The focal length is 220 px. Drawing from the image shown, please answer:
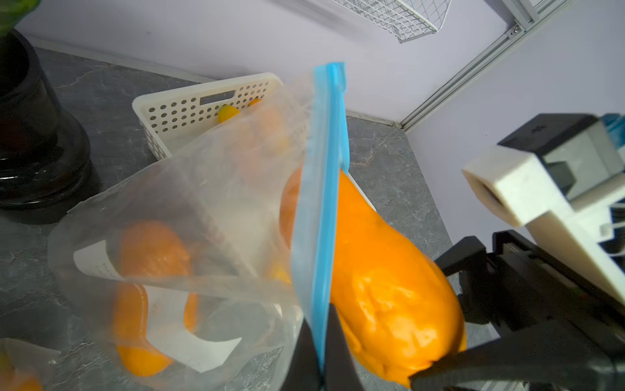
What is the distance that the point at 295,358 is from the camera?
67 mm

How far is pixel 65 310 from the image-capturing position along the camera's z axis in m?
0.239

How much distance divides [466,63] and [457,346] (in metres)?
0.810

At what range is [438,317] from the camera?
0.108 m

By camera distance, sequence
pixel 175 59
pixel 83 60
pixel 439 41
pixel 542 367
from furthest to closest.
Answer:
pixel 439 41, pixel 175 59, pixel 83 60, pixel 542 367

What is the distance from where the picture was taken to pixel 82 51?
0.355 metres

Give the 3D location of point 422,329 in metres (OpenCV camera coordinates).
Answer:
(0.053, 0.064, 0.109)

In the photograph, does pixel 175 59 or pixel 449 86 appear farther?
pixel 449 86

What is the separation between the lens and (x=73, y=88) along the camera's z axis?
32.6 centimetres

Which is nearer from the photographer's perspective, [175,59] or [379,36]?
[175,59]

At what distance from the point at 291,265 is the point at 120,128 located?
1.327 feet

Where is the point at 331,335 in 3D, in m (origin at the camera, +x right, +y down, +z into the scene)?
(0.005, 0.045, 0.074)

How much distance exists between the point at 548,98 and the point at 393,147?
383mm

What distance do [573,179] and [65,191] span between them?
390 mm

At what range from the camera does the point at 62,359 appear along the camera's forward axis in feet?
0.738

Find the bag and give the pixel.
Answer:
(202, 209)

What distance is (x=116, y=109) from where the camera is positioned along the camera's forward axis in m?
0.344

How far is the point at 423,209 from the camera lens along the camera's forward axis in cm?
67.5
